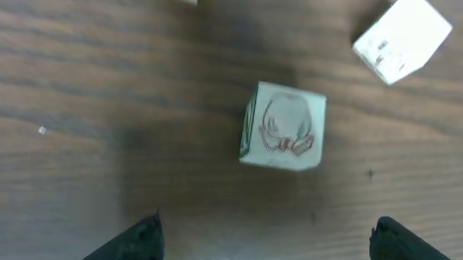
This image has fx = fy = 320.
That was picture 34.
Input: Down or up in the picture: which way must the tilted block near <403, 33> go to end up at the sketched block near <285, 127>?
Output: down
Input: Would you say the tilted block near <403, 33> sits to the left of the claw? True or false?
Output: false
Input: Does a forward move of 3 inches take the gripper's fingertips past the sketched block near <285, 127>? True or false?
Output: true
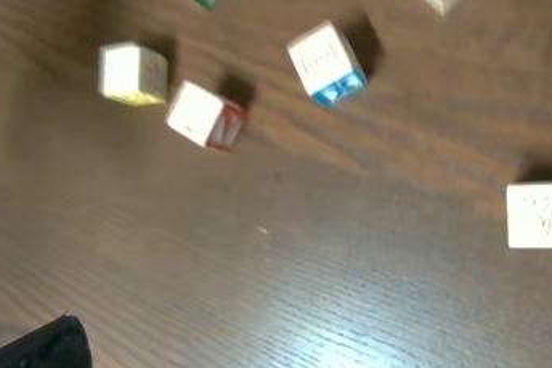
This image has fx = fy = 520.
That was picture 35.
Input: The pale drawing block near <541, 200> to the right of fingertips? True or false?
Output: true
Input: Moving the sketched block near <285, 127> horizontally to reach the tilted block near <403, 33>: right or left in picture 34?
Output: right
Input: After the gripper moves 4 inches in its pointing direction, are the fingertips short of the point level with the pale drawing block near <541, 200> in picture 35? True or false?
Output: true
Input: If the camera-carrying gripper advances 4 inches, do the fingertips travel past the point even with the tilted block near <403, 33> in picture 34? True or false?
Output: true
